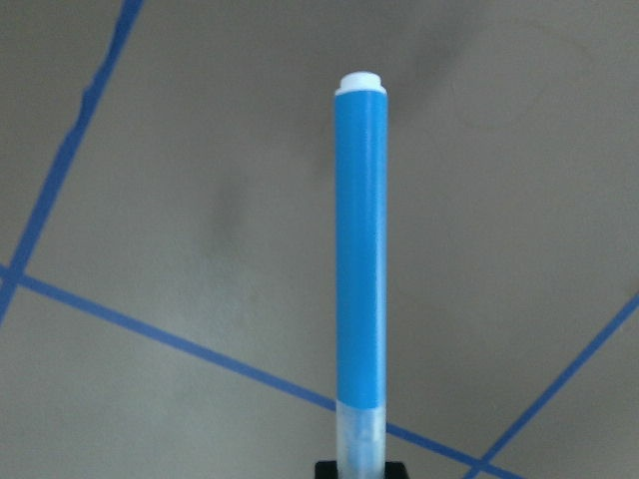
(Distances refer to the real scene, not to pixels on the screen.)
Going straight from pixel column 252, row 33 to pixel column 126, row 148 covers 0.104 meters.
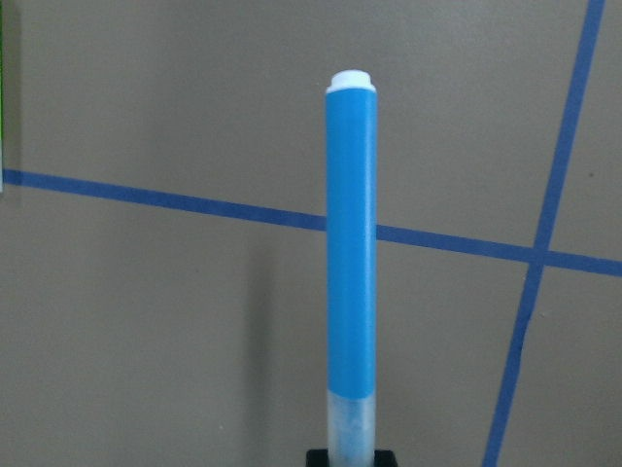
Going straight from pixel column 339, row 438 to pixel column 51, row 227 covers 0.256 meters.
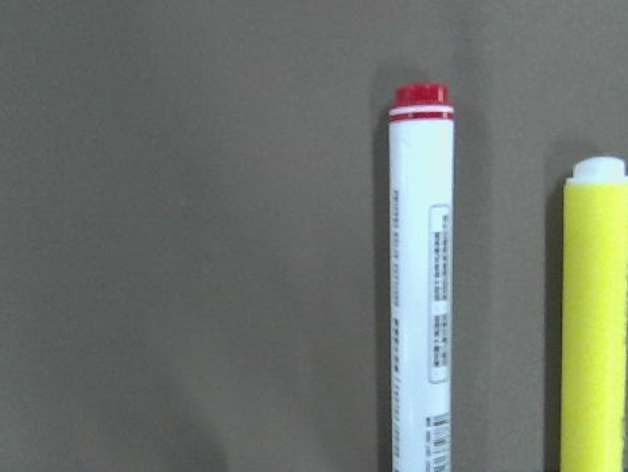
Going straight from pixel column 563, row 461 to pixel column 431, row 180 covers 0.085 meters.
